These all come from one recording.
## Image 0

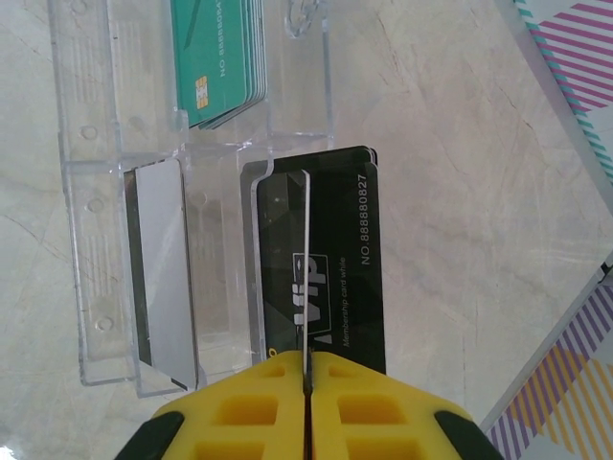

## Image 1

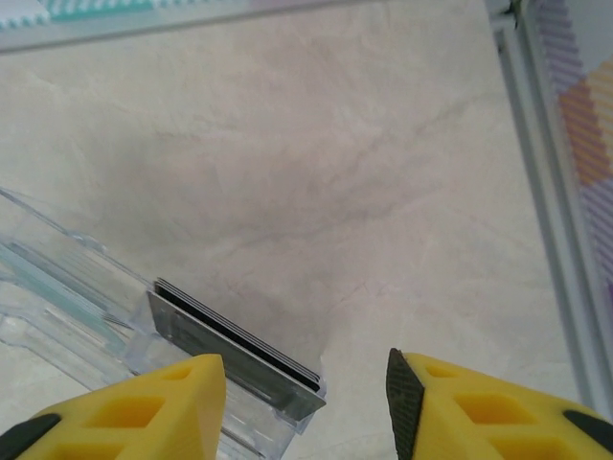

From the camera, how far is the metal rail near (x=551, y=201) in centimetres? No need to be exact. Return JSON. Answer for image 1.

{"result_cm": 29}

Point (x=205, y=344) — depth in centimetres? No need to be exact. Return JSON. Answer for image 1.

{"result_cm": 17}

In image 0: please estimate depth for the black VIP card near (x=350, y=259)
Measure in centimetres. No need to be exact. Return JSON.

{"result_cm": 12}

